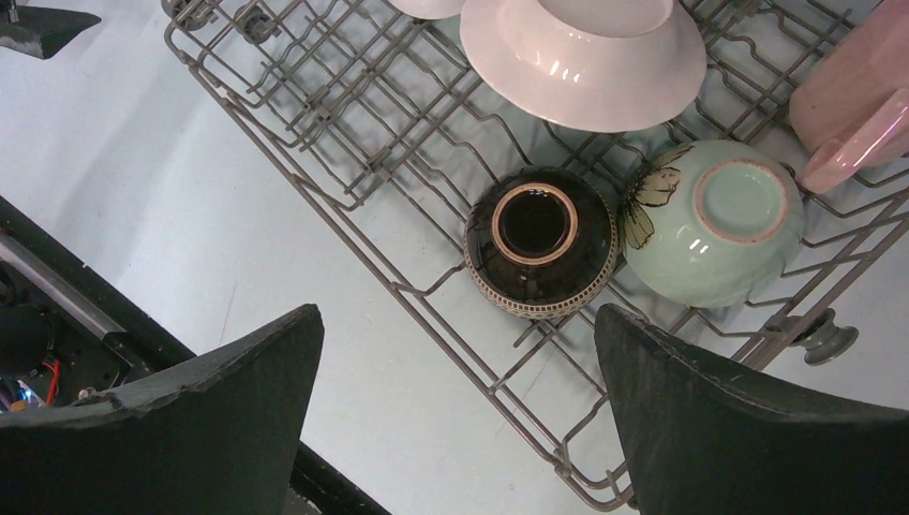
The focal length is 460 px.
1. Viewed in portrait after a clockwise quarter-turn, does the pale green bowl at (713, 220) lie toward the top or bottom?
bottom
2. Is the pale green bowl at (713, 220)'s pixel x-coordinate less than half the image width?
no
